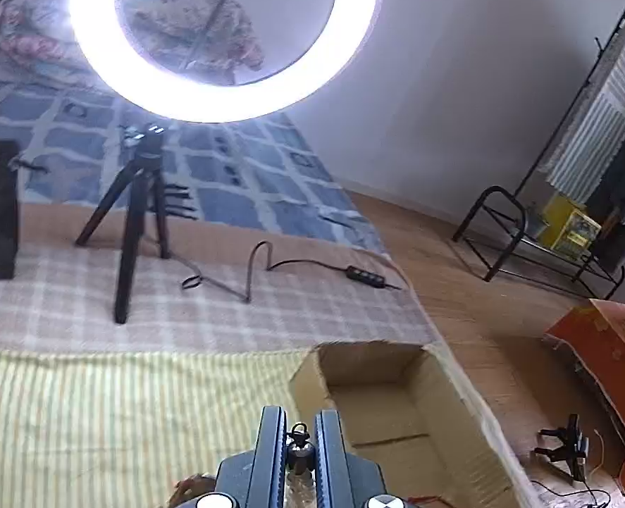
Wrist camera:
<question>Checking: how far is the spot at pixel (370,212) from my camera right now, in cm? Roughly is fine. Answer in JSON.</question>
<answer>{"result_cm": 193}</answer>
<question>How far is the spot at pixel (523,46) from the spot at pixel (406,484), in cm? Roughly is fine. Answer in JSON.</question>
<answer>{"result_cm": 210}</answer>
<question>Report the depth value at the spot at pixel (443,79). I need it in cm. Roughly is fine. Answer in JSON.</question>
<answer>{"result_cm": 180}</answer>
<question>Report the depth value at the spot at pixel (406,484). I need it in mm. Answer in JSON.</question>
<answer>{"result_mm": 389}</answer>
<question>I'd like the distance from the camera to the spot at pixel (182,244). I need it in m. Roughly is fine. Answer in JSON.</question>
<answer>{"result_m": 0.57}</answer>
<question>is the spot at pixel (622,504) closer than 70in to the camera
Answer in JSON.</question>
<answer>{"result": true}</answer>
